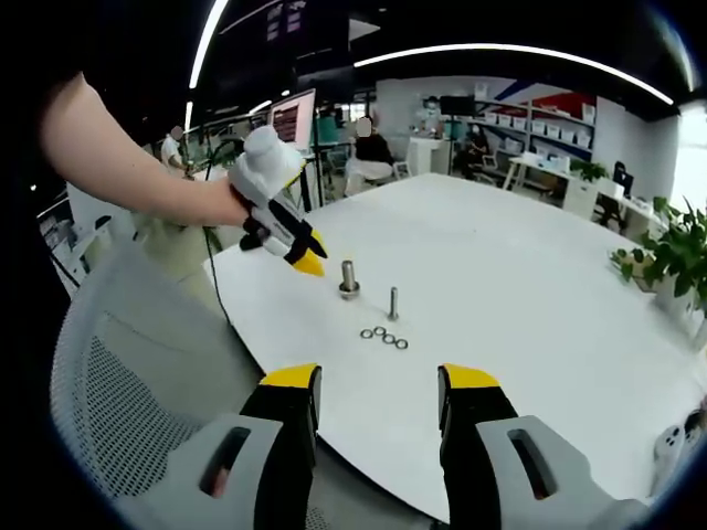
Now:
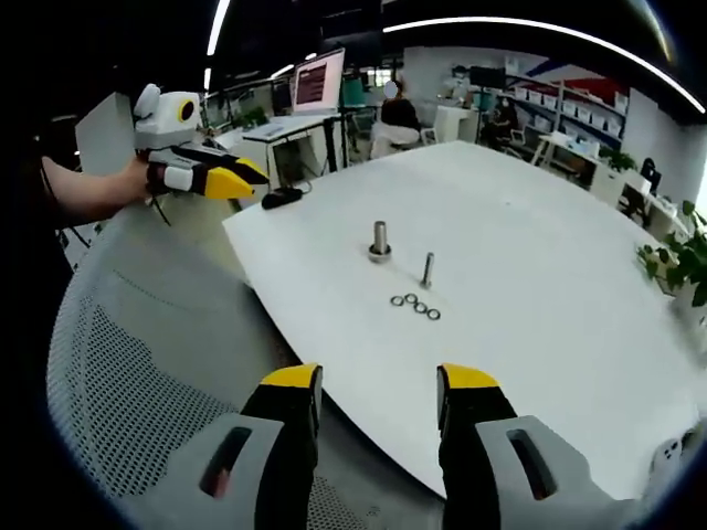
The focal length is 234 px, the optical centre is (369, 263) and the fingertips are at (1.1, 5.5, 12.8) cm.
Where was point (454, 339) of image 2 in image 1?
[423, 365]
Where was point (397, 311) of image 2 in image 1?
[366, 344]
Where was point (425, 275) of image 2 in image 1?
[392, 308]
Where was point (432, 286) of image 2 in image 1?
[399, 318]
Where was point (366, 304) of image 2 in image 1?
[337, 339]
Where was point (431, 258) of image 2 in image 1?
[395, 292]
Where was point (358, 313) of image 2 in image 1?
[330, 347]
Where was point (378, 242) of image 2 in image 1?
[346, 280]
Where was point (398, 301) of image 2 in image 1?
[367, 334]
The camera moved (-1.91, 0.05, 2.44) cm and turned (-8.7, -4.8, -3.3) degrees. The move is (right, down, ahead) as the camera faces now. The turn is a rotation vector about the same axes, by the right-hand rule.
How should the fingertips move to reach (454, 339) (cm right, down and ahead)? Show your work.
In image 1: (423, 365)
Lens distortion: too large to triangulate
Depth ~ 26.2 cm
Right of the camera ~ 10.3 cm
Down from the camera ~ 9.3 cm
From the fingertips = (right, down, depth) - fingertips = (10.3, 9.3, 26.2) - (1.1, 5.5, 12.8) = (9.2, 3.8, 13.4) cm
Would the fingertips close on that exact spot? no
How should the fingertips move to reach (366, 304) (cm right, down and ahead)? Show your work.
In image 1: (337, 339)
Lens distortion: too large to triangulate
Depth ~ 31.2 cm
Right of the camera = (x - centre x) * depth / focal length = (366 - 369) * 31.2 / 234 = -0.4 cm
Down from the camera = (y - centre y) * depth / focal length = (304 - 263) * 31.2 / 234 = 5.5 cm
From the fingertips = (right, down, depth) - fingertips = (-0.4, 5.5, 31.2) - (1.1, 5.5, 12.8) = (-1.5, 0.0, 18.4) cm
Would the fingertips close on that exact spot? no
